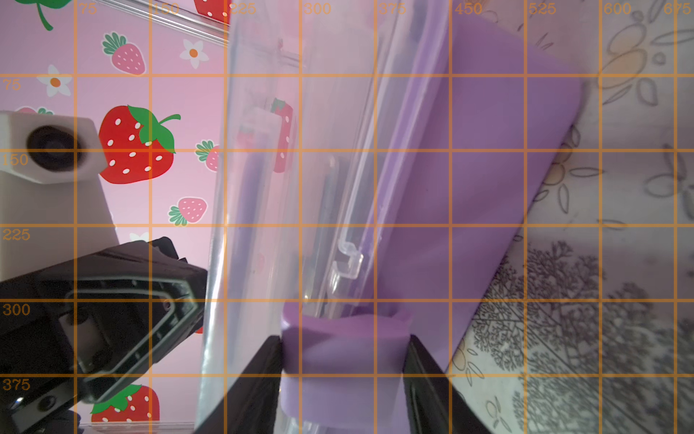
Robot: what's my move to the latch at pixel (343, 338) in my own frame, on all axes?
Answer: 0.0 inches right, 0.5 inches up and 0.2 inches back
